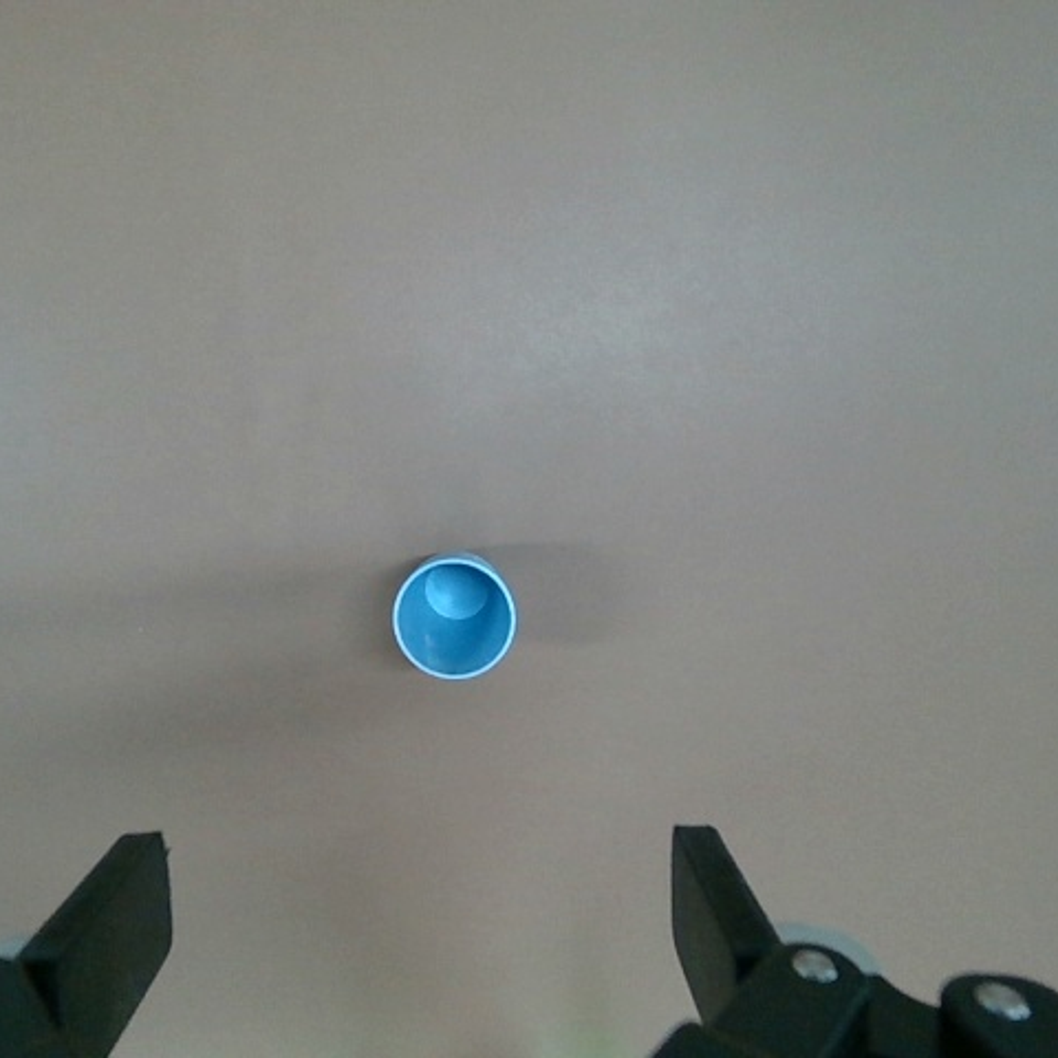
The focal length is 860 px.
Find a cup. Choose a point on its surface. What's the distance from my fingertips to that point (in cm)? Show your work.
Where the fingertips would meet: at (421, 843), depth: about 16.4 cm
Cup: at (455, 607), depth: about 64.2 cm
Ahead = object depth - fingertip depth = 64.2 - 16.4 = 47.8 cm
Right of the fingertips: about -0.6 cm
Down from the fingertips: about -0.4 cm
Distance = sqrt(ahead^2 + right^2 + down^2) = sqrt(47.8^2 + (-0.6)^2 + (-0.4)^2) = 47.8 cm
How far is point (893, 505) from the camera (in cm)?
63.3
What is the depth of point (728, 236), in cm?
60.7
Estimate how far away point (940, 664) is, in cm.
65.0
